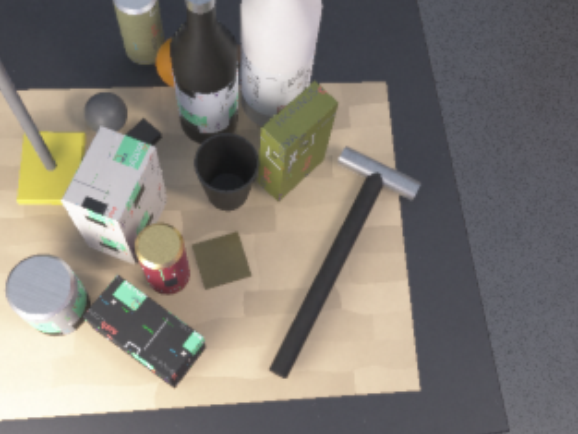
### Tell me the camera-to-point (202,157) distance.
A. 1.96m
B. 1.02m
B

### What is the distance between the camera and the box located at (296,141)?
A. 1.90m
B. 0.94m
B

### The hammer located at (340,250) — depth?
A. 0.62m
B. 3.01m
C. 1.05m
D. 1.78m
C

